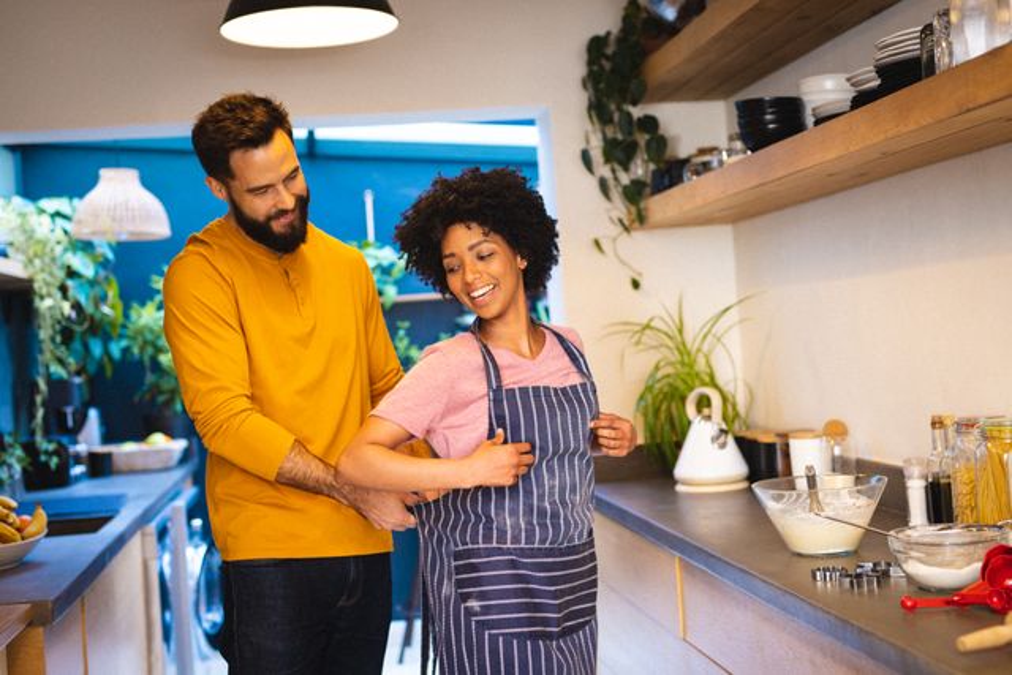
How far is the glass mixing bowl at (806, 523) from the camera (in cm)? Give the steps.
Endpoints: (750, 487), (886, 484)
Real size ≈ 24.8 cm
Apparent size = √((886 − 750)² + (487 − 484)²) = 136 px
Focal length ≈ 1320 px
Distance = focal length × real size / apparent size = 1320 × 24.8 / 136 = 240.7 cm
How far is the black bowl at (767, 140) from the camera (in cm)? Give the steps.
Endpoints: (740, 138), (804, 130)
Real size ≈ 14.0 cm
Apparent size = √((804 − 740)² + (138 − 130)²) = 64 px
Distance = focal length × real size / apparent size = 1320 × 14.0 / 64 = 288.8 cm
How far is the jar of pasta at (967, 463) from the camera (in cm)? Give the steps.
Endpoints: (965, 417), (964, 523)
Real size ≈ 19.0 cm
Apparent size = √((965 − 964)² + (523 − 417)²) = 106 px
Distance = focal length × real size / apparent size = 1320 × 19.0 / 106 = 236.6 cm
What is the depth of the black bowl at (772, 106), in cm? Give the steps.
Endpoints: (734, 108), (802, 102)
Real size ≈ 14.6 cm
Apparent size = √((802 − 734)² + (108 − 102)²) = 68 px
Distance = focal length × real size / apparent size = 1320 × 14.6 / 68 = 283.4 cm
